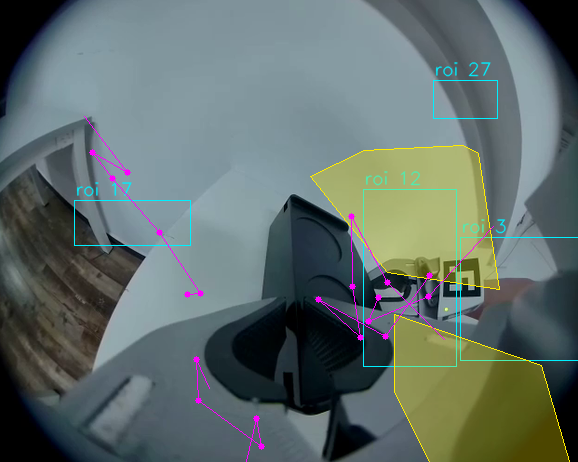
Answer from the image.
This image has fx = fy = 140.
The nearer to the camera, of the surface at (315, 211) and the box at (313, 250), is the box at (313, 250).
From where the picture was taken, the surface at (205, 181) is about 347 millimeters away.
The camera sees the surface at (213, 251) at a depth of 163 millimeters.
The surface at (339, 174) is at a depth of 333 millimeters.
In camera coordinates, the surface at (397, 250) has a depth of 524 millimeters.
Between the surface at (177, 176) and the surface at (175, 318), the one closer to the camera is the surface at (175, 318).
